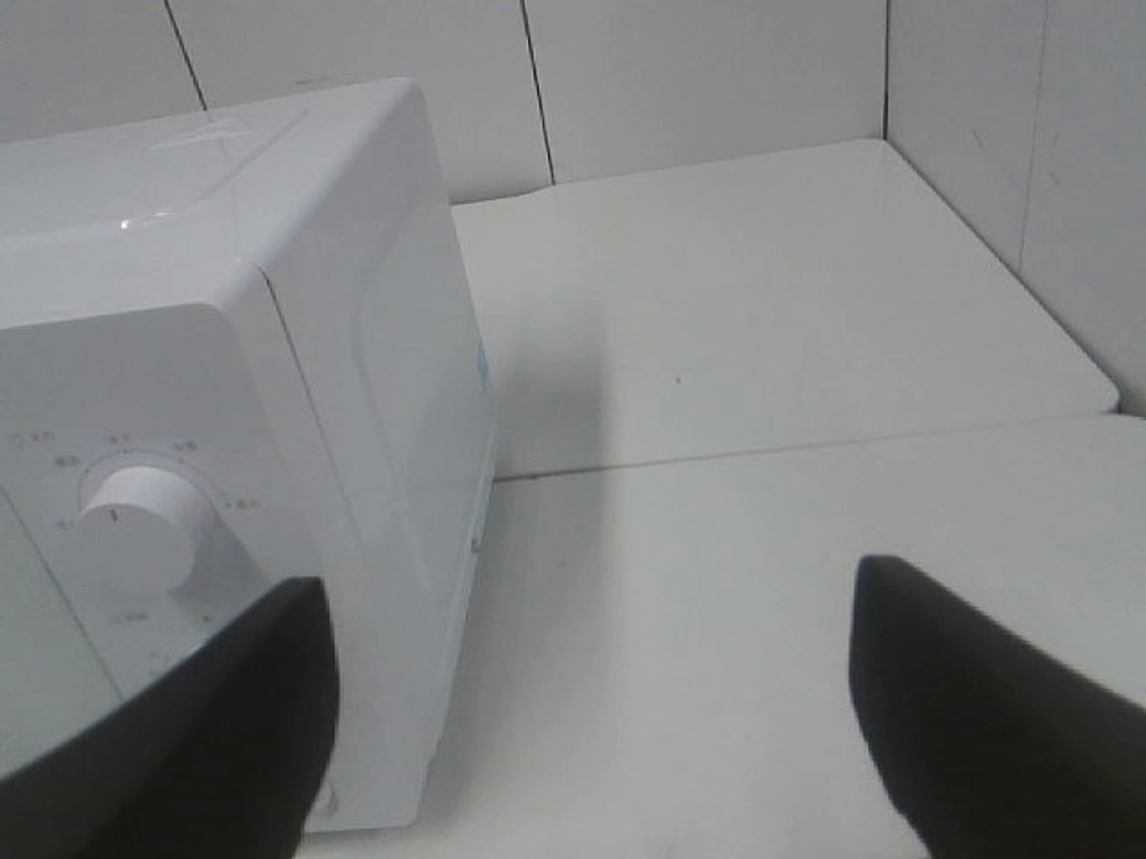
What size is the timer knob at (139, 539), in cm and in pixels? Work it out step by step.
Actual size ≈ 3.9 cm
Endpoints: (116, 586), (173, 472)
Size in the image = √((173 - 116)² + (586 - 472)²) = 127 px
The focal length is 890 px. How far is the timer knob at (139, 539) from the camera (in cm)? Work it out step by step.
Depth = focal length · actual size / size in the image = 890 · 3.9 / 127 = 27.3 cm
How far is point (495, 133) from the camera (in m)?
0.886
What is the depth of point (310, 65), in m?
0.831
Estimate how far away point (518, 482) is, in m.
0.528
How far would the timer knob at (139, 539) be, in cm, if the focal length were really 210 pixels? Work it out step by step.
Depth = focal length · actual size / size in the image = 210 · 3.9 / 127 = 6.4 cm
